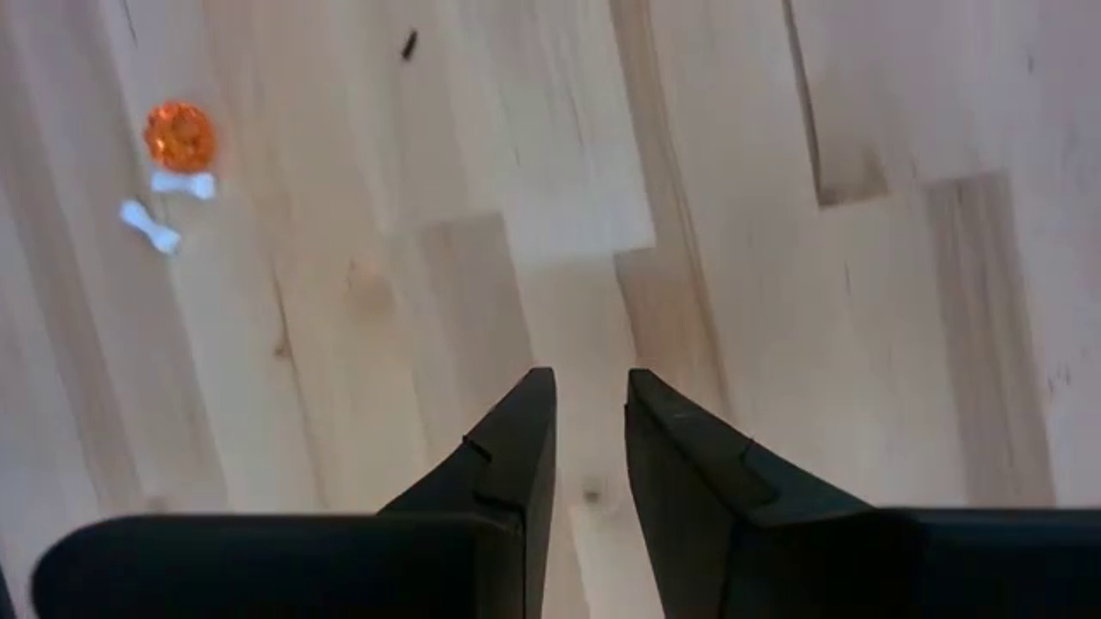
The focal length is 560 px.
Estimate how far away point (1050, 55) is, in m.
0.131
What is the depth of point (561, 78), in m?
0.162
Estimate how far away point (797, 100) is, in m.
0.147
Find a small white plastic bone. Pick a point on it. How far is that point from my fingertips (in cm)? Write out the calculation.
Where the fingertips would meet: pixel (600, 402), depth ≈ 10.9 cm
Small white plastic bone: pixel (162, 234), depth ≈ 20.2 cm
Forward = object depth − fingertip depth = 20.2 − 10.9 = 9.3 cm
Right of the fingertips ≈ -15.0 cm
Down from the fingertips ≈ -4.5 cm
Straight-line distance = √(forward² + right² + down²) = √(9.3² + (-15.0)² + (-4.5)²) = 18.2 cm
